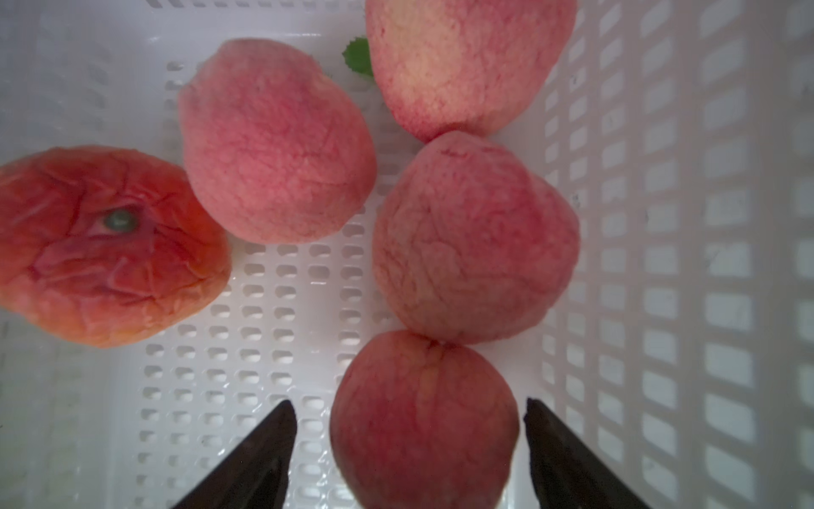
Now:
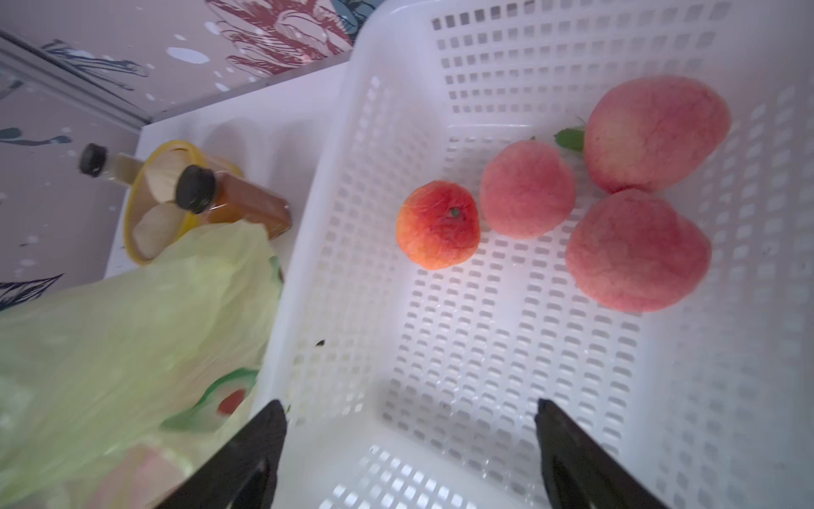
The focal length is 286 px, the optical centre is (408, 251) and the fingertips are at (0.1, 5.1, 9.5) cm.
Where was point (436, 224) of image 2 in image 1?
[47, 262]
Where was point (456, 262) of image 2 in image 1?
[179, 315]
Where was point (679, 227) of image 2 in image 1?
[537, 203]
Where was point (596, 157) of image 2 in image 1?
[389, 73]
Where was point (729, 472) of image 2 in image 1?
out of view
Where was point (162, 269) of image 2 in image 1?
out of view
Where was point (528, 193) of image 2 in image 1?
[248, 157]
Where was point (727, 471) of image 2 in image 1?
out of view
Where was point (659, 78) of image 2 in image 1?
out of view
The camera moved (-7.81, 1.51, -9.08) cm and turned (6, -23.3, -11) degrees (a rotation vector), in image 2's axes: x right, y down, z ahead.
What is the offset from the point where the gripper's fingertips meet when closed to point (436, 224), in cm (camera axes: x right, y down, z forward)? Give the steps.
Same point in image 1: (47, 262)
Lens distortion: small
Corrected for the turn = (47, 262) rotated by (-6, 23.3, 11) degrees = (254, 245)
Parallax in x = 254 − 436 = -182 px
Pixels from centre = 254 − 408 = -154 px
Depth = (focal length × move right − pixels from centre × move ahead) / parallax = (286 × (-7.81) − (-154) × (-9.08)) / (-182) = (-2233.66 − 1398.32) / (-182) = -3631.98 / (-182) = 20.0 cm
Right of the camera = (x − centre x) × depth / focal length = (436 − 408) × 20.0 / 286 = 2.0 cm
Down from the camera = (y − centre y) × depth / focal length = (224 − 251) × 20.0 / 286 = -1.9 cm
Offset = (right, down, depth) − fingertips = (2.0, -1.9, 20.0) − (0.1, 5.1, 9.5) = (1.9, -7.0, 10.5) cm
Between the fingers? no
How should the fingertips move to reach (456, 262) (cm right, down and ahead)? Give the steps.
Same point in image 1: (179, 315)
Lens distortion: small
Corrected for the turn = (179, 315) rotated by (-6, 23.3, 11) degrees = (318, 304)
Parallax in x = 318 − 456 = -138 px
Pixels from centre = 318 − 408 = -90 px
Depth = (focal length × move right − pixels from centre × move ahead) / parallax = (286 × (-7.81) − (-90) × (-9.08)) / (-138) = (-2233.66 − 817.2) / (-138) = -3050.86 / (-138) = 22.1 cm
Right of the camera = (x − centre x) × depth / focal length = (456 − 408) × 22.1 / 286 = 3.7 cm
Down from the camera = (y − centre y) × depth / focal length = (262 − 251) × 22.1 / 286 = 0.9 cm
Offset = (right, down, depth) − fingertips = (3.7, 0.9, 22.1) − (0.1, 5.1, 9.5) = (3.6, -4.2, 12.6) cm
Between the fingers? no
